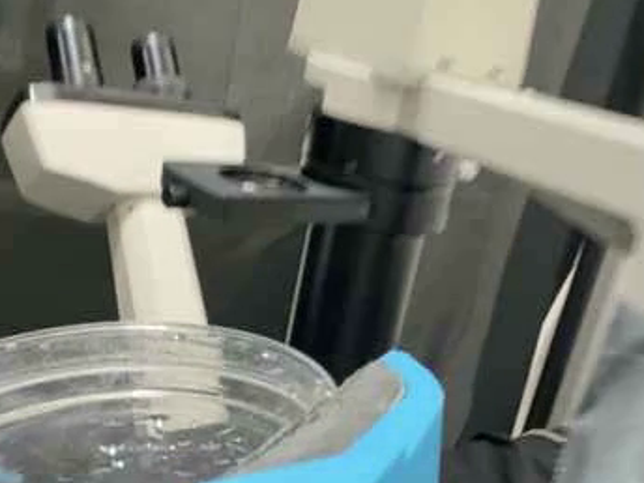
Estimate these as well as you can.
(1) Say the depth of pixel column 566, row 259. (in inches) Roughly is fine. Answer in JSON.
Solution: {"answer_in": 39}
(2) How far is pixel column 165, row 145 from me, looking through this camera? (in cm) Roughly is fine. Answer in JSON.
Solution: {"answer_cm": 49}
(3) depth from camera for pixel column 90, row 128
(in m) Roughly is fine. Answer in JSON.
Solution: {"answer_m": 0.47}
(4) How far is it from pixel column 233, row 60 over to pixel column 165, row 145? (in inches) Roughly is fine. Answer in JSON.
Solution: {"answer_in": 11}
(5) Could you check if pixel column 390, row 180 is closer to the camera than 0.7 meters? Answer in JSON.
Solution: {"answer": true}
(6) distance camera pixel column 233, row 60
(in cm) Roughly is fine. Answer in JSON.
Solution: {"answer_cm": 75}
